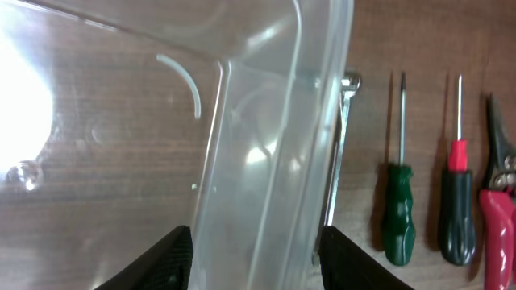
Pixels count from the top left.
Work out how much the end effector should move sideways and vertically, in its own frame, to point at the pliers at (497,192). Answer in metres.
The in-plane displacement from the gripper axis to the pliers at (497,192) amounts to 0.192 metres to the right and 0.054 metres down.
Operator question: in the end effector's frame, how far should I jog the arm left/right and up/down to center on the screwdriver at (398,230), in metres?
You'd move 0.097 metres to the right and 0.060 metres down.
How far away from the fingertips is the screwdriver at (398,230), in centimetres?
About 13.1 centimetres from the screwdriver at (398,230).
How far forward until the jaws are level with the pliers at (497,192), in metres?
0.101 metres along the approach axis.
